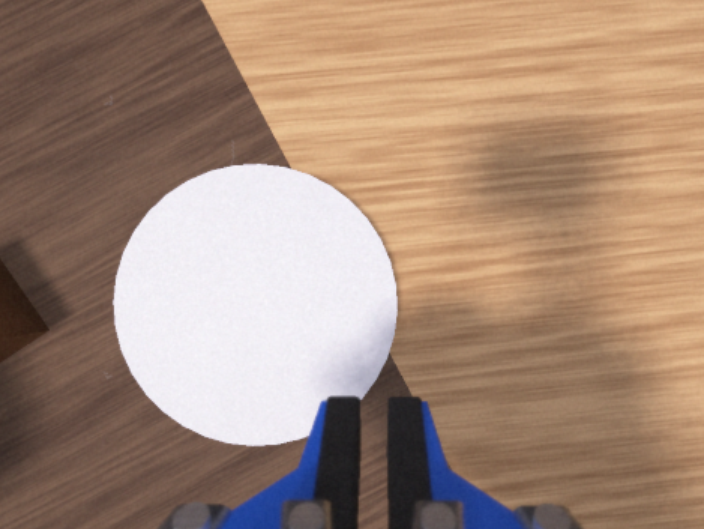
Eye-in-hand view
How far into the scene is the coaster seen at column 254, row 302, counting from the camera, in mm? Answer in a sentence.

The distance from the camera to the coaster seen at column 254, row 302 is 165 millimeters.

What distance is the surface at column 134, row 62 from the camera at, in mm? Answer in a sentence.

From the lens, the surface at column 134, row 62 is about 172 millimeters away.

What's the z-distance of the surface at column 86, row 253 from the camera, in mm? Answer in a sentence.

From the lens, the surface at column 86, row 253 is about 172 millimeters away.

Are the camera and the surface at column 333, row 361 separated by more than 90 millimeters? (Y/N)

Y

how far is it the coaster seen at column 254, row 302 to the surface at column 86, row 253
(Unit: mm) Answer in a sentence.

As the crow flies, the coaster seen at column 254, row 302 to the surface at column 86, row 253 is 63 millimeters.

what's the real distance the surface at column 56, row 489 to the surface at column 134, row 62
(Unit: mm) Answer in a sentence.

Between the surface at column 56, row 489 and the surface at column 134, row 62, the distance is 154 millimeters.

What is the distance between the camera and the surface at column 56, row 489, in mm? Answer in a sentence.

From the viewpoint of this photo, the surface at column 56, row 489 is 171 millimeters away.

